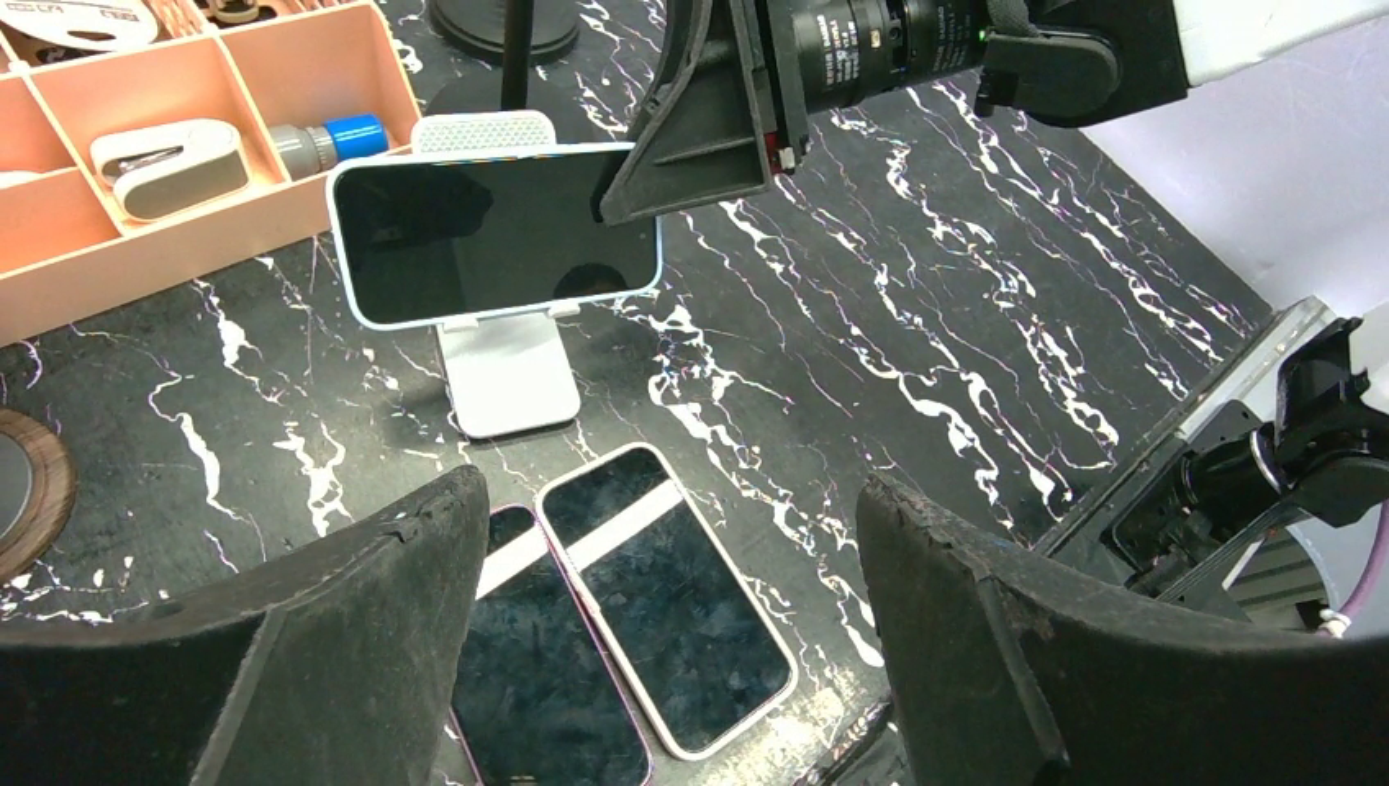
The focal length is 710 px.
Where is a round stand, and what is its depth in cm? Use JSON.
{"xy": [36, 465], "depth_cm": 31.1}
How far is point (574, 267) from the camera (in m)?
0.349
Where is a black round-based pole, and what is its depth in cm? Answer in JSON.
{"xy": [508, 49], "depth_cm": 41.7}
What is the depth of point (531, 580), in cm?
34.3
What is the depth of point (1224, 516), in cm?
45.3
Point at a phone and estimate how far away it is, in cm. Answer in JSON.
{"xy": [696, 647], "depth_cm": 34.4}
